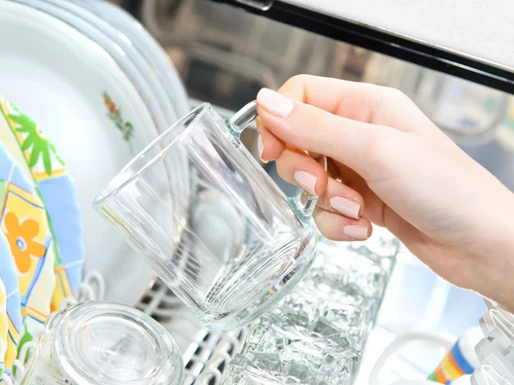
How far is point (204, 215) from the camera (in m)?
0.48
